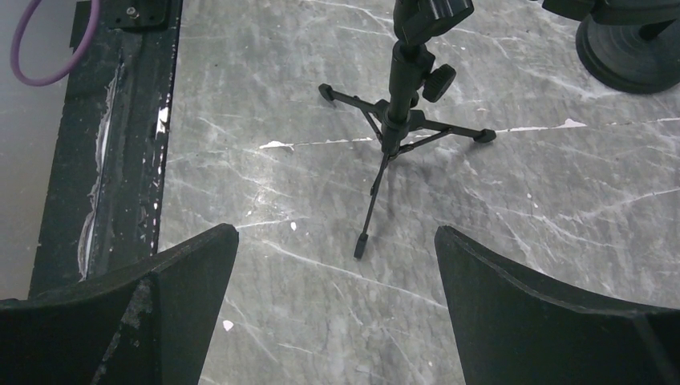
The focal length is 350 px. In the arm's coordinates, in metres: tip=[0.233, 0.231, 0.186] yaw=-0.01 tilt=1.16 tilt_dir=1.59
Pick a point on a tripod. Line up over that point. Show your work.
Tripod: at (426, 18)
Spot straight below the gripper: (350, 267)
Error right in the picture ~ 0.039 m
Error up in the picture ~ 0.083 m
Picture right, in the arm's axes = (cos(yaw), sin(yaw)) = (cos(-0.01), sin(-0.01)) = (1.000, -0.010)
Picture up, in the arm's axes = (-sin(yaw), cos(yaw)) = (0.010, 1.000)
Move = error right * picture right + error up * picture up = 0.039 * (1.000, -0.010) + 0.083 * (0.010, 1.000) = (0.040, 0.083) m
Target = tip + move = (0.233, 0.231) + (0.040, 0.083) = (0.273, 0.314) m
Distance to move = sqrt(0.040**2 + 0.083**2) = 0.092 m
Already lined up (within 0.02 m)? 0.092 >= 0.02, so no
